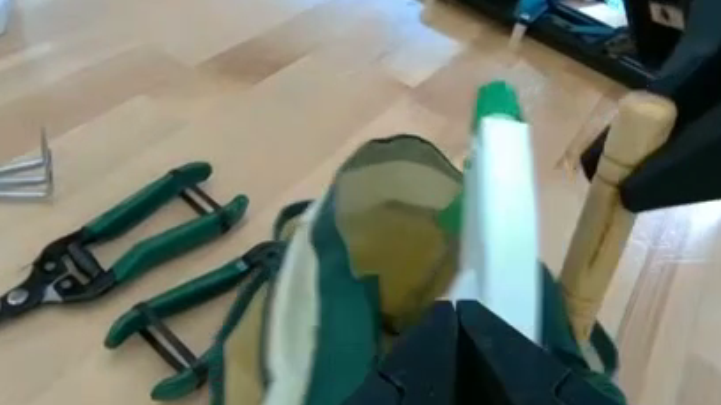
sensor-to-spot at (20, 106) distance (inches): 16.0
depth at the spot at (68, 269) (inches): 12.5
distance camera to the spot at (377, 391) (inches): 2.7
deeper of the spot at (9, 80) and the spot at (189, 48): spot at (189, 48)
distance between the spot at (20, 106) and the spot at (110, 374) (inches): 8.6
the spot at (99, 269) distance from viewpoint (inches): 12.6
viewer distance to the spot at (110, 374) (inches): 11.3
